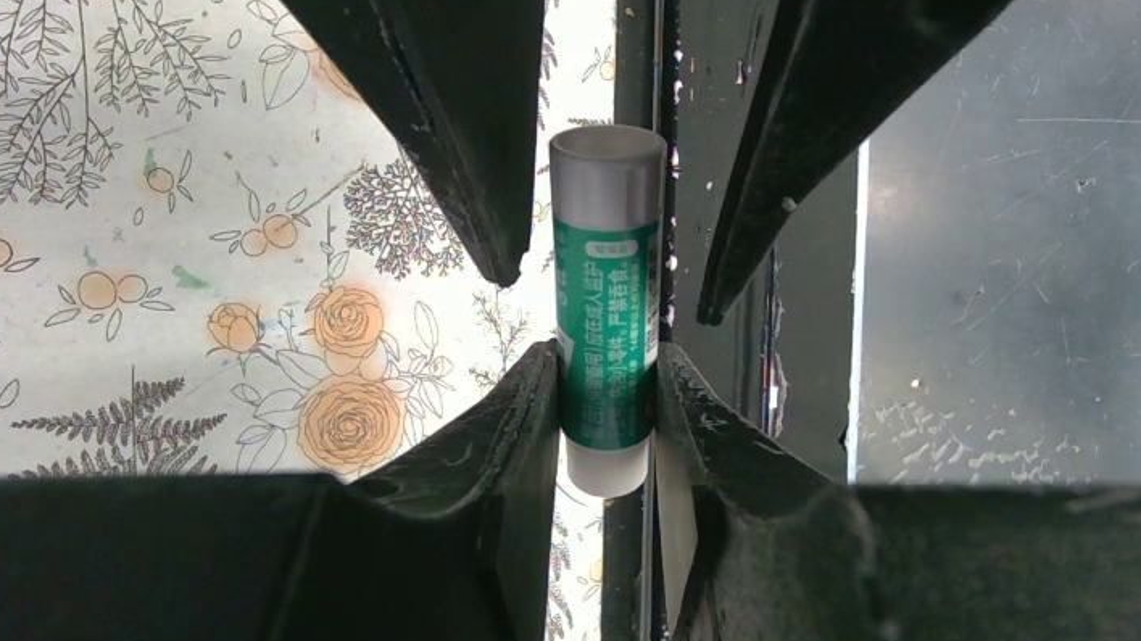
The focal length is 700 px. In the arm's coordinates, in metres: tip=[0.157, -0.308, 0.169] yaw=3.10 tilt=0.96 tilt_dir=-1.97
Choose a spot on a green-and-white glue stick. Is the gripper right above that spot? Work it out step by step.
Green-and-white glue stick: at (606, 160)
Where the gripper would land: (441, 317)
Error right in the image ≈ -0.019 m, after correcting for the viewing angle (in raw pixels, the point is right of the landing spot)
Error up in the image ≈ 0.036 m
Image right, in the arm's axes = (cos(yaw), sin(yaw)) = (cos(3.10), sin(3.10)) = (-0.999, 0.042)
Image up, in the arm's axes = (-sin(yaw), cos(yaw)) = (-0.042, -0.999)
Move = error right × image right + error up × image up = -0.019 × (-0.999, 0.042) + 0.036 × (-0.042, -0.999) = (0.017, -0.037) m
Target = tip + move = (0.157, -0.308) + (0.017, -0.037) = (0.174, -0.345) m
Distance to move = √(0.017² + (-0.037)²) = 0.041 m
Lined up (within 0.02 m)? 0.041 ≥ 0.02, so no
